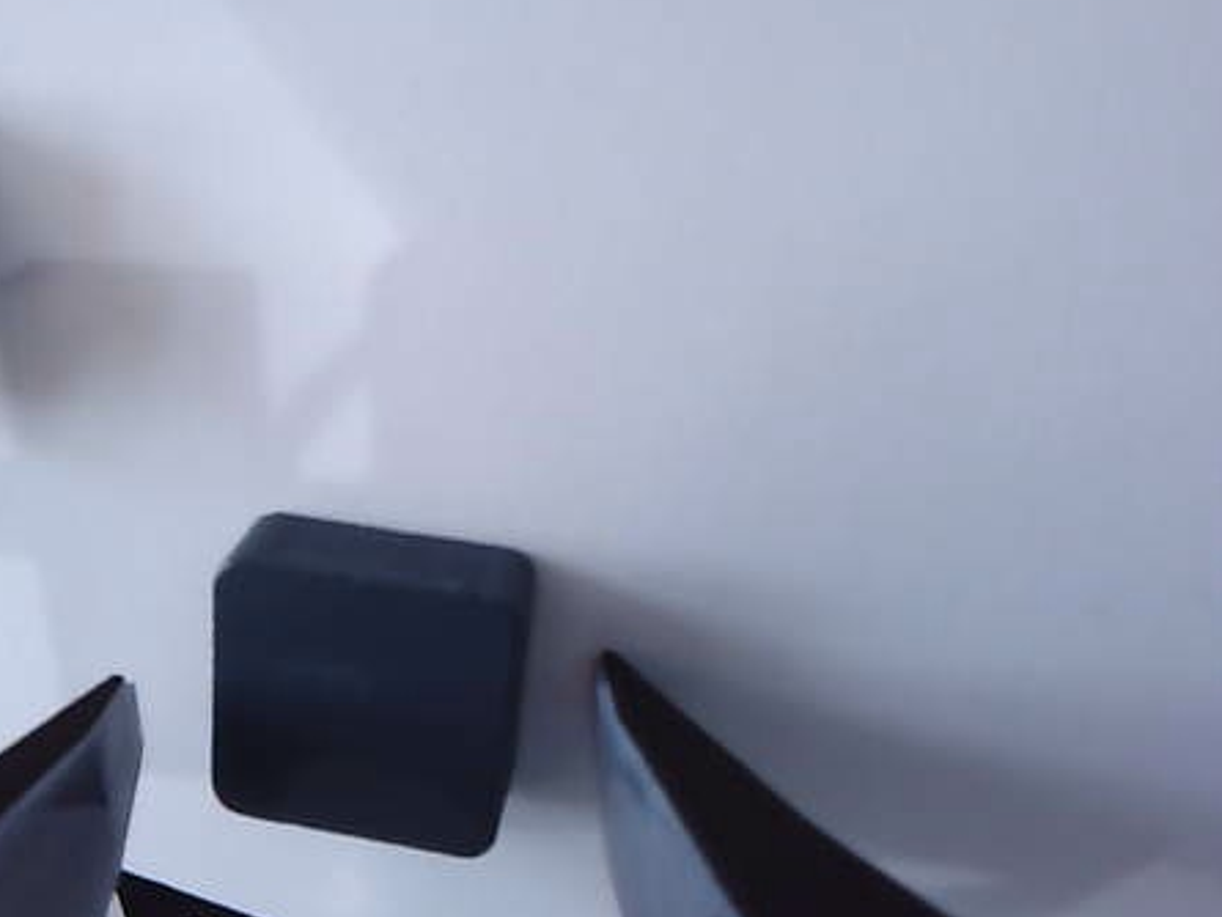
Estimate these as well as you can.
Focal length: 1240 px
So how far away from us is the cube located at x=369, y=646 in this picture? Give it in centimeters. 12.4cm from the camera.
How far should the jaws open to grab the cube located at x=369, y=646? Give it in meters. 0.031m
